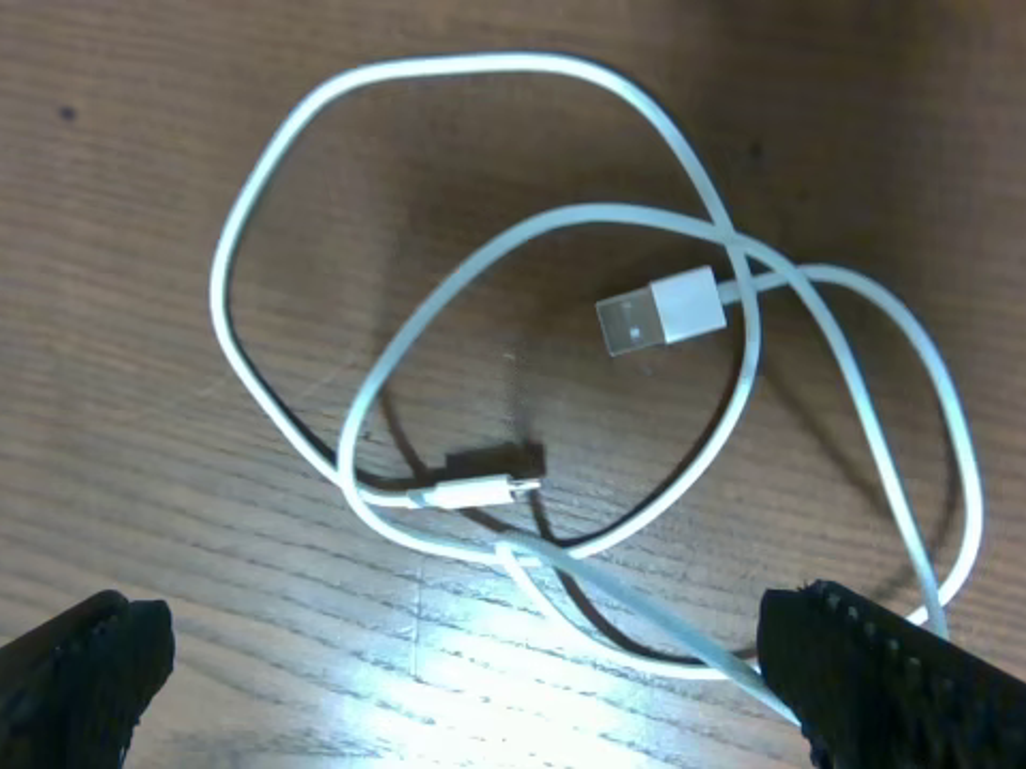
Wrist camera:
> How far should the jaws open to grab the white USB plug at (x=665, y=312)? (in centimetres)
1.4
> wondering how long the white USB plug at (x=665, y=312) is
(in centimetres)
2.5
> So how far away from us is the white USB plug at (x=665, y=312) in this picture? (in centimetres)
15.2
